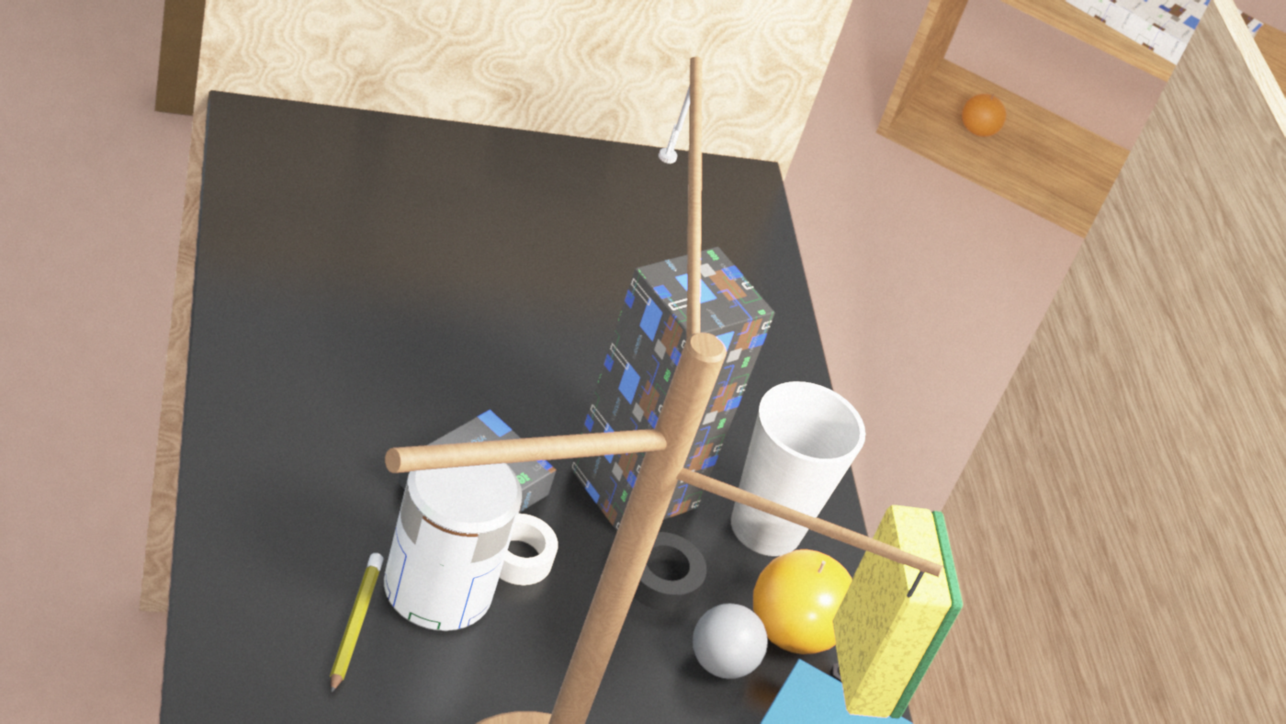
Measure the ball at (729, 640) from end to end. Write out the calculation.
Physical size ≈ 4.9 cm
Endpoints: (703, 667), (755, 615)
Apparent size = sqrt((755 - 703)^2 + (667 - 615)^2) = 74 px
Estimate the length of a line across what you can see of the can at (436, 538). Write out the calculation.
Physical size ≈ 7.2 cm
Endpoints: (396, 528), (504, 555)
Apparent size = sqrt((504 - 396)^2 + (555 - 528)^2) = 111 px
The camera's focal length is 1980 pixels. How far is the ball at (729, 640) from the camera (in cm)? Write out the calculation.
Distance from the camera = focal length * physical size / apparent size = 1980 * 4.9 / 74 = 131.1 cm
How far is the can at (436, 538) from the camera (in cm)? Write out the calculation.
Distance from the camera = focal length * physical size / apparent size = 1980 * 7.2 / 111 = 128.4 cm
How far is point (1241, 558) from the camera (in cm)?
159.6
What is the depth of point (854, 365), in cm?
271.0
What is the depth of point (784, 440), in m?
1.438
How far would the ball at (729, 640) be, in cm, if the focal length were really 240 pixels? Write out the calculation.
Distance from the camera = focal length * physical size / apparent size = 240 * 4.9 / 74 = 15.9 cm
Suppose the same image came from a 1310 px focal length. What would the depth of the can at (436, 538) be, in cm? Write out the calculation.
Distance from the camera = focal length * physical size / apparent size = 1310 * 7.2 / 111 = 85.0 cm
